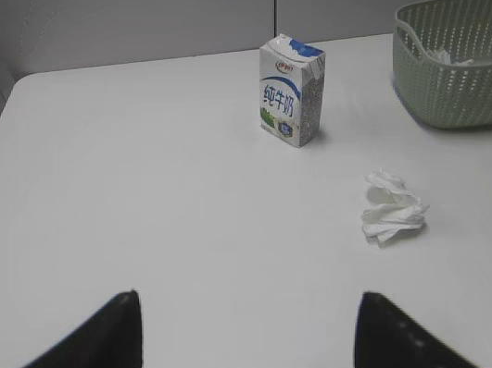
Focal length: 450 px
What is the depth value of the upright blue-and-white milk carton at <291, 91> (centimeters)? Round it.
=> 47 centimeters, roughly.
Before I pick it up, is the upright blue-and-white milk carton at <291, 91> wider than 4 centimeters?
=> Yes
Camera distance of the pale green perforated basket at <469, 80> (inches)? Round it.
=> Estimated at 18 inches.
